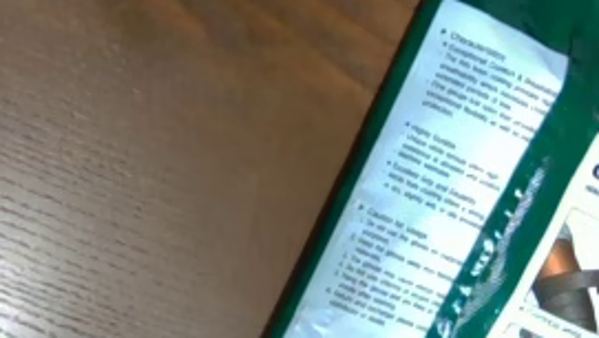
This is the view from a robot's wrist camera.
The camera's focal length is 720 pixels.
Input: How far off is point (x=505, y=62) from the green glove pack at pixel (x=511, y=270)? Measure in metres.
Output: 0.07 metres
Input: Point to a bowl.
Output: There isn't a bowl in this view.
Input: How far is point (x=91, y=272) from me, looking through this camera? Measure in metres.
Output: 0.25 metres
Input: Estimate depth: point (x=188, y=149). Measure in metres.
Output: 0.25 metres
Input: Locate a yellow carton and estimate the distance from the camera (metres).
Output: The camera can't see the yellow carton from here.
